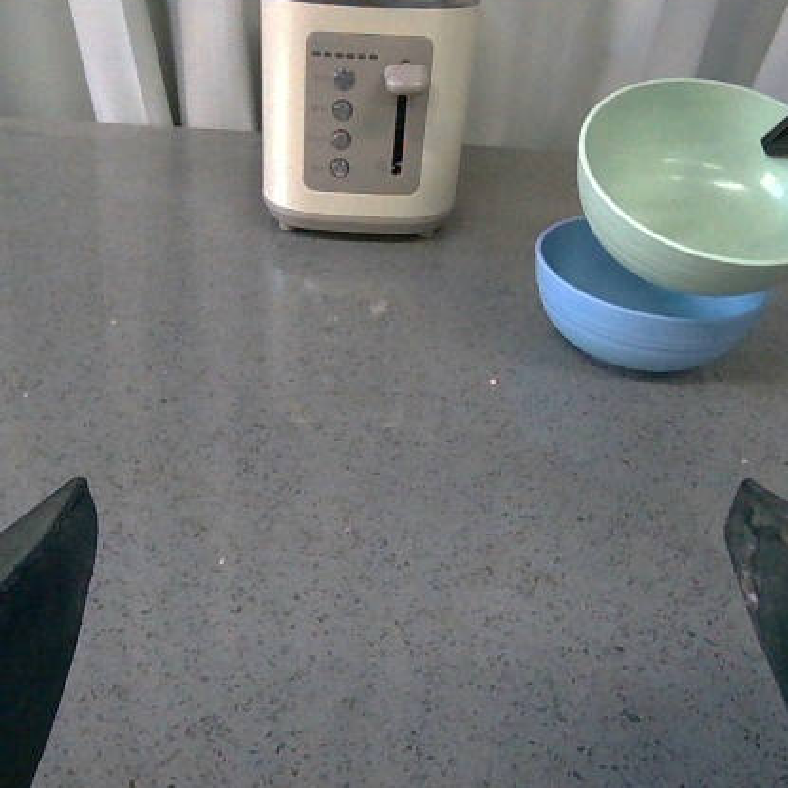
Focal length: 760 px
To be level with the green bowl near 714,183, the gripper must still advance 0.363 m.
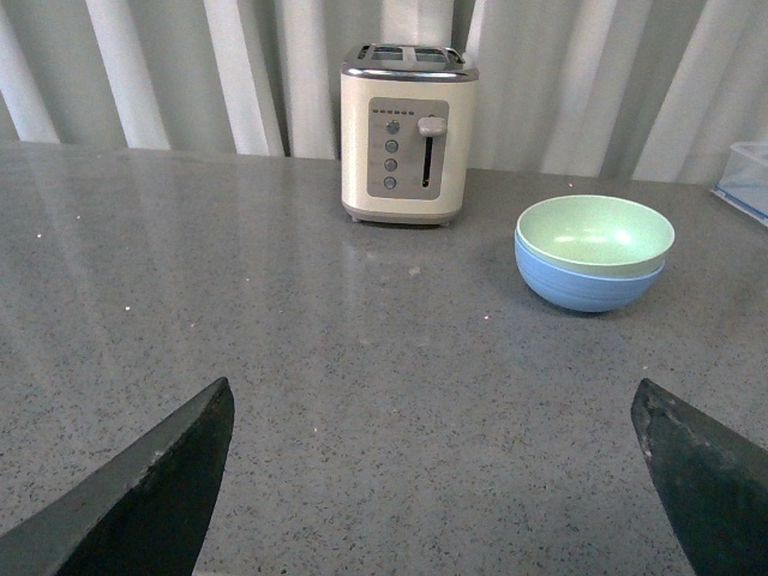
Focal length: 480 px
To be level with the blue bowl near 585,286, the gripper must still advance 0.279 m.
